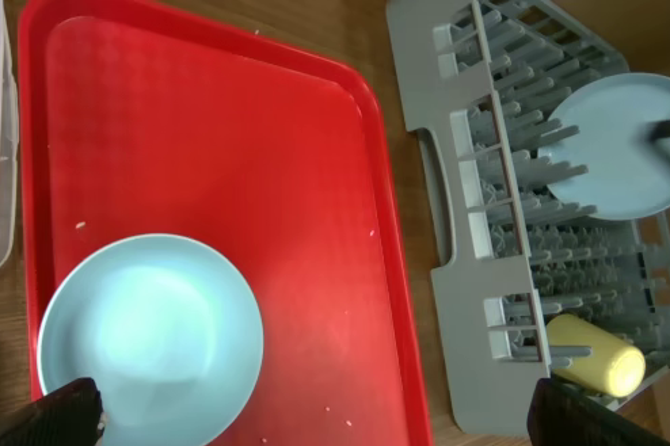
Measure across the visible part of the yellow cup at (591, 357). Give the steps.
Real span ≈ 6.3 cm
Endpoints: (579, 382), (605, 331)
Span in pixels = √((605 - 579)² + (382 - 331)²) = 57 px
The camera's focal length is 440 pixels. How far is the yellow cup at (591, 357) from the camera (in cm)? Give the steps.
Distance = focal length × real span / span in pixels = 440 × 6.3 / 57 = 48.6 cm
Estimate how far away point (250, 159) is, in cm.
34.5
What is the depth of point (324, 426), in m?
0.341
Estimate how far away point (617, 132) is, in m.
0.523
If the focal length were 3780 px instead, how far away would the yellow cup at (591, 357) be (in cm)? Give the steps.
Distance = focal length × real span / span in pixels = 3780 × 6.3 / 57 = 417.8 cm
